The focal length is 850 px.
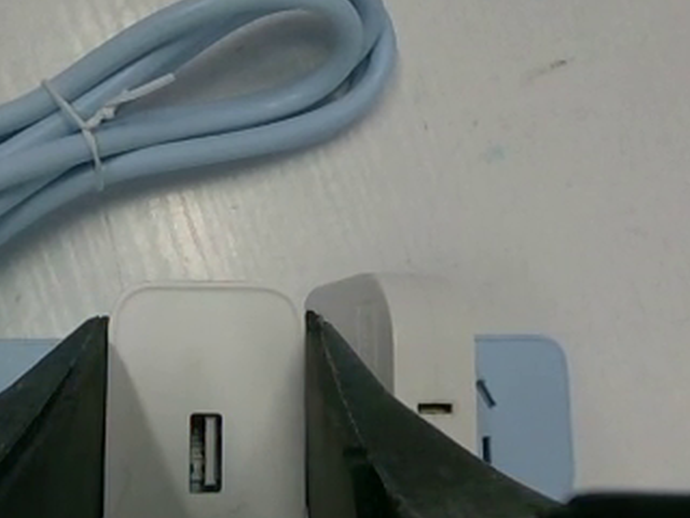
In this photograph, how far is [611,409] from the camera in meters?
0.253

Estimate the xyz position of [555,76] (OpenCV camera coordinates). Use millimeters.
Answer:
(62, -55, 262)

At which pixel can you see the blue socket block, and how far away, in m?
(527,409), 0.235 m

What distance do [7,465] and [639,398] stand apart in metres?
0.211

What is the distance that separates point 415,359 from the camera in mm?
156

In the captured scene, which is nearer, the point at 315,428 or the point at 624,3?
the point at 315,428

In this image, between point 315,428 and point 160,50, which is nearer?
point 315,428

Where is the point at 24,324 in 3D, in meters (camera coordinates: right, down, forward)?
(-0.084, 0.017, 0.214)

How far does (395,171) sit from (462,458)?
0.162 m

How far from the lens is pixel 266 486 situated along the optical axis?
128 millimetres

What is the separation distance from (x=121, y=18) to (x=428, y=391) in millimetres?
141

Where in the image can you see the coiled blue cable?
(80, 165)

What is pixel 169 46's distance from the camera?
21.1cm

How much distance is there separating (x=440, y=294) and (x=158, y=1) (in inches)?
5.05

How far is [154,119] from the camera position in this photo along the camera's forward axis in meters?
0.213

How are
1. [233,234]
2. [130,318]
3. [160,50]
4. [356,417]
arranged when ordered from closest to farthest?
[356,417]
[130,318]
[160,50]
[233,234]

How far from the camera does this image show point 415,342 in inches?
6.18

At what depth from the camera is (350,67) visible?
22.7 cm

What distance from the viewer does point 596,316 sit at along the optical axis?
0.838 ft
